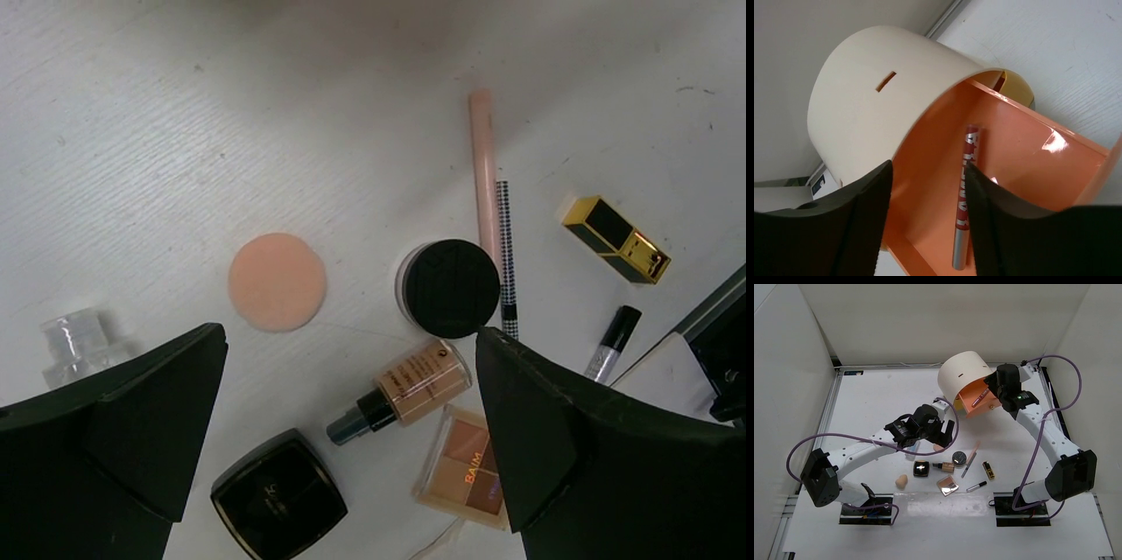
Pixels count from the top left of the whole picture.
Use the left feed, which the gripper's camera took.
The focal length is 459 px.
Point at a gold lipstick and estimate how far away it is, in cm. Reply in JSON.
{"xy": [615, 239], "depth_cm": 31.0}
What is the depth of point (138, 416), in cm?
9.5
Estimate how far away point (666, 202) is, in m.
0.342
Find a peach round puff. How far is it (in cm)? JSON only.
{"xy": [277, 281], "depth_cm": 28.3}
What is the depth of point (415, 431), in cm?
31.1
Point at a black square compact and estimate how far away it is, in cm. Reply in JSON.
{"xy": [280, 495], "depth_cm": 27.6}
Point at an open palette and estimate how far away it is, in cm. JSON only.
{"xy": [465, 461], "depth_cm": 31.0}
